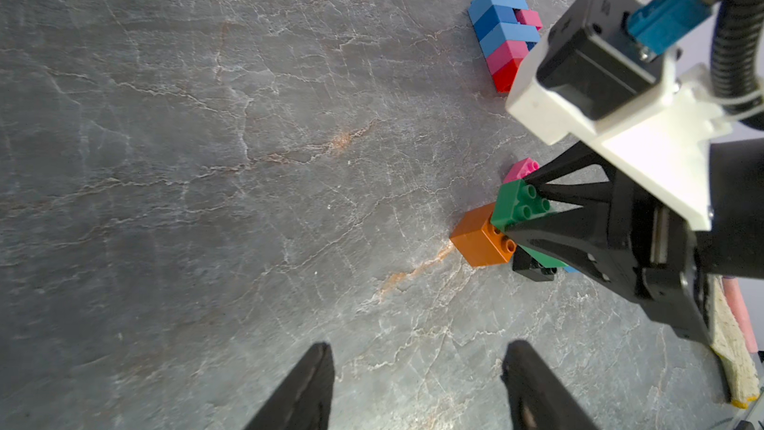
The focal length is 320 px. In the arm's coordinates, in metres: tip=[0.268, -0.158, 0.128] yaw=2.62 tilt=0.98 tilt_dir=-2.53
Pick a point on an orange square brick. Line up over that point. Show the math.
Orange square brick: pixel (483, 245)
Where the gripper would land: (310, 339)
Error right in the picture ≈ 0.111 m
Error up in the picture ≈ 0.057 m
Picture right, in the arm's axes = (cos(yaw), sin(yaw)) = (cos(2.62), sin(2.62)) = (-0.867, 0.498)
Picture up, in the arm's axes = (-sin(yaw), cos(yaw)) = (-0.498, -0.867)
Move = error right · picture right + error up · picture up = 0.111 · (-0.867, 0.498) + 0.057 · (-0.498, -0.867) = (-0.125, 0.006) m
New position = tip + move = (0.268, -0.158) + (-0.125, 0.006) = (0.143, -0.152) m
Length of the move = √((-0.125)² + 0.006²) = 0.125 m
Lined up already (within 0.02 m)? 0.125 ≥ 0.02, so no
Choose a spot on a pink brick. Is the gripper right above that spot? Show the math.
Pink brick: pixel (515, 48)
Where the gripper would land: (310, 339)
Error right in the picture ≈ 0.167 m
Error up in the picture ≈ 0.248 m
Picture right, in the arm's axes = (cos(yaw), sin(yaw)) = (cos(2.62), sin(2.62)) = (-0.867, 0.498)
Picture up, in the arm's axes = (-sin(yaw), cos(yaw)) = (-0.498, -0.867)
Move = error right · picture right + error up · picture up = 0.167 · (-0.867, 0.498) + 0.248 · (-0.498, -0.867) = (-0.268, -0.132) m
New position = tip + move = (0.268, -0.158) + (-0.268, -0.132) = (0.000, -0.290) m
Length of the move = √((-0.268)² + (-0.132)²) = 0.299 m
Lined up (within 0.02 m)? 0.299 ≥ 0.02, so no
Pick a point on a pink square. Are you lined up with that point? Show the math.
Pink square: pixel (528, 17)
Where the gripper would land: (310, 339)
Error right in the picture ≈ 0.195 m
Error up in the picture ≈ 0.303 m
Picture right, in the arm's axes = (cos(yaw), sin(yaw)) = (cos(2.62), sin(2.62)) = (-0.867, 0.498)
Picture up, in the arm's axes = (-sin(yaw), cos(yaw)) = (-0.498, -0.867)
Move = error right · picture right + error up · picture up = 0.195 · (-0.867, 0.498) + 0.303 · (-0.498, -0.867) = (-0.320, -0.166) m
New position = tip + move = (0.268, -0.158) + (-0.320, -0.166) = (-0.052, -0.324) m
Length of the move = √((-0.320)² + (-0.166)²) = 0.360 m
Lined up (within 0.02 m)? 0.360 ≥ 0.02, so no
